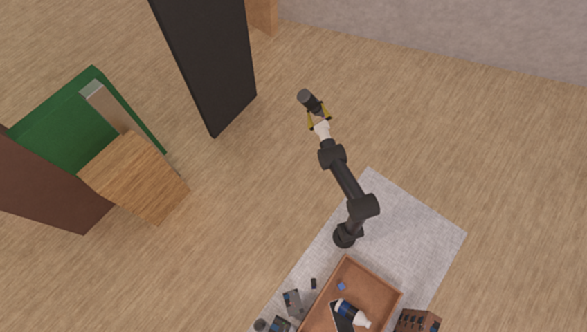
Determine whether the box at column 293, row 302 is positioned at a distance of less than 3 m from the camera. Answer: yep
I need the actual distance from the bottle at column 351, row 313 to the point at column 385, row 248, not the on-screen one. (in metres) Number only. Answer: 0.36
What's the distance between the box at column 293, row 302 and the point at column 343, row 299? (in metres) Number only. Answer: 0.25
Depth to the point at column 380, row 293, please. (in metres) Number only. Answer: 1.48
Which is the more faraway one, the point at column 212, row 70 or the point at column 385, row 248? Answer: point at column 212, row 70
